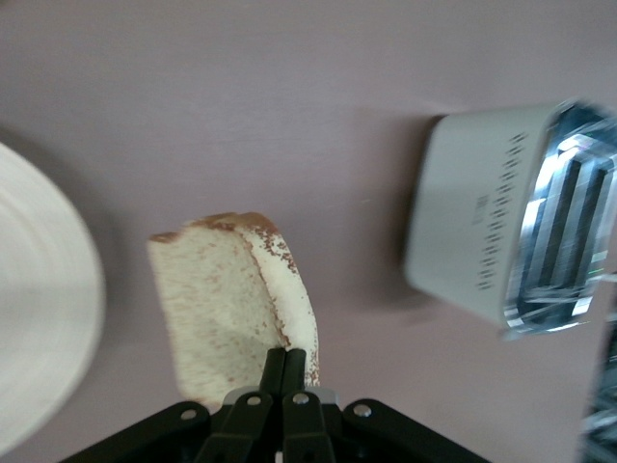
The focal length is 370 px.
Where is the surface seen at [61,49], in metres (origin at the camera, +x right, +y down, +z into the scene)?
(-0.207, -0.152, 0.307)

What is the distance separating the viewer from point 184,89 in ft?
1.166

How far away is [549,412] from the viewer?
81.4 cm

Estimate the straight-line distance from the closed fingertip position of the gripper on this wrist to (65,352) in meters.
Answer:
0.268

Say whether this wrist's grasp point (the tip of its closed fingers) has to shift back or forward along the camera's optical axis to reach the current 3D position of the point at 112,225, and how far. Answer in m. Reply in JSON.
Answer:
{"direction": "forward", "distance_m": 0.188}

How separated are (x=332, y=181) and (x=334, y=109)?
0.274 ft

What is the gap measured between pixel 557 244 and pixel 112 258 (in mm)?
458

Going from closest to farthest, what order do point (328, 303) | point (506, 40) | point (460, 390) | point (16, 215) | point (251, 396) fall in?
point (251, 396) → point (16, 215) → point (328, 303) → point (506, 40) → point (460, 390)

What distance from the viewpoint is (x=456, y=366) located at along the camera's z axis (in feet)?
2.068

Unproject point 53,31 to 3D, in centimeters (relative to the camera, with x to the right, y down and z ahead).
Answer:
(-21.0, -16.5, 30.2)

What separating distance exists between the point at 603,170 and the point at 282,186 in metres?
0.348

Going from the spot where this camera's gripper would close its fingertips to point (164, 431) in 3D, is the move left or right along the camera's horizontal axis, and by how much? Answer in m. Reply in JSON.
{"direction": "left", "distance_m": 0.029}

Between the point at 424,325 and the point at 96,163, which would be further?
the point at 424,325

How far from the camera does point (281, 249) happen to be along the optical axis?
16.1cm

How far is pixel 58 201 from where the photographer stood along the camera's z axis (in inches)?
11.77

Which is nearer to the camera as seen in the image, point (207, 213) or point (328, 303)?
point (207, 213)

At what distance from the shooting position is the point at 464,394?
656 mm

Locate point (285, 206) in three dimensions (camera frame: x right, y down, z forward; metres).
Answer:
(-0.029, -0.030, 0.429)

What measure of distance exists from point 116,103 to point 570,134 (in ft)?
1.389

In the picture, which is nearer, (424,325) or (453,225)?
(453,225)

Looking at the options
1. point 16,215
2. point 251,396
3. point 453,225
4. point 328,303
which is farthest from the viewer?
point 328,303

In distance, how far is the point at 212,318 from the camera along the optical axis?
0.567 ft

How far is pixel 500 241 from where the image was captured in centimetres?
38.6

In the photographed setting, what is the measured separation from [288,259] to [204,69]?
0.911ft

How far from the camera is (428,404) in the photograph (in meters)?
0.617

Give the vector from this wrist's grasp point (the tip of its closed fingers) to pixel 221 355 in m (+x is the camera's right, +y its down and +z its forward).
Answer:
(-0.031, -0.003, 0.009)

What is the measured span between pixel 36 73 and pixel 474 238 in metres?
0.444
